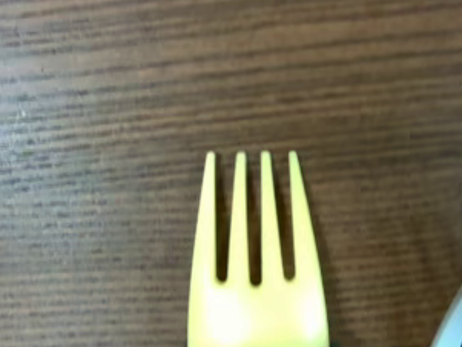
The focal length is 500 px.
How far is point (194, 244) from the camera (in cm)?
10.0
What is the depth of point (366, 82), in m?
0.099
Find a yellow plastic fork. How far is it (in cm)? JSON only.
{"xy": [257, 326], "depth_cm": 9.1}
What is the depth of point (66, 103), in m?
0.098
